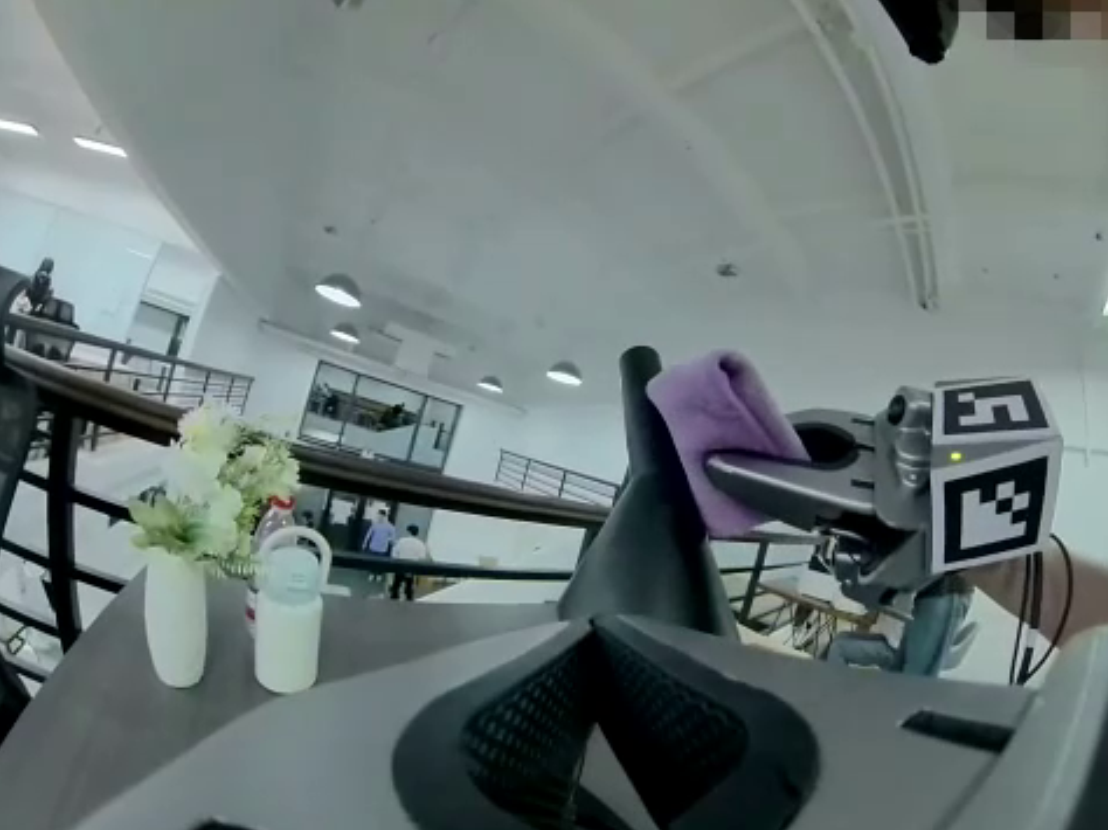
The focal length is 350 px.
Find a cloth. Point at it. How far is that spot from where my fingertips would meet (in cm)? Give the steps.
Where the fingertips would meet: at (618, 598), depth: about 11.0 cm
Cloth: at (728, 431), depth: about 20.0 cm
Forward = object depth - fingertip depth = 20.0 - 11.0 = 9.0 cm
Right of the fingertips: about 7.1 cm
Down from the fingertips: about -5.7 cm
Total distance = sqrt(forward^2 + right^2 + down^2) = sqrt(9.0^2 + 7.1^2 + (-5.7)^2) = 12.8 cm
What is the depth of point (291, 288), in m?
4.508
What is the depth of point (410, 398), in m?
6.154
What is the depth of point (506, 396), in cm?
670.1
